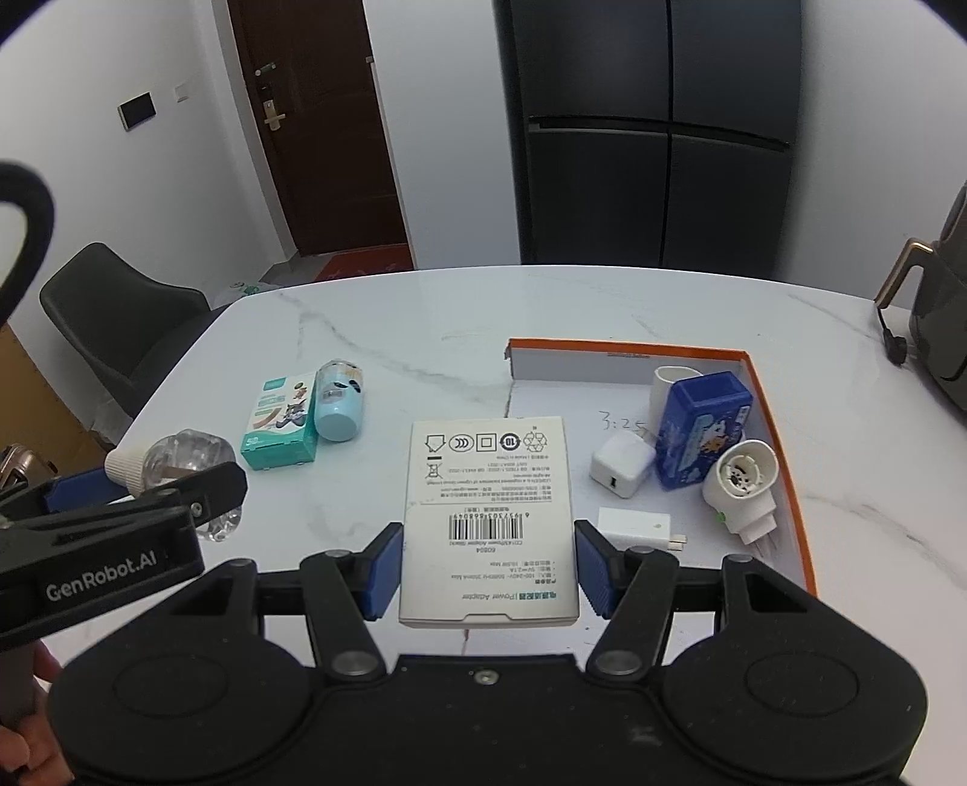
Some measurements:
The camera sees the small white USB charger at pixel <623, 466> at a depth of 32.5 cm.
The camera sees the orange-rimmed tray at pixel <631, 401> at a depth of 40.4 cm.
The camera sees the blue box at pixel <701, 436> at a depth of 29.3 cm.
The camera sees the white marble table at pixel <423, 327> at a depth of 52.7 cm.
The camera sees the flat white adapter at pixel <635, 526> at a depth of 27.6 cm.
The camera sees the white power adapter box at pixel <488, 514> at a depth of 13.5 cm.
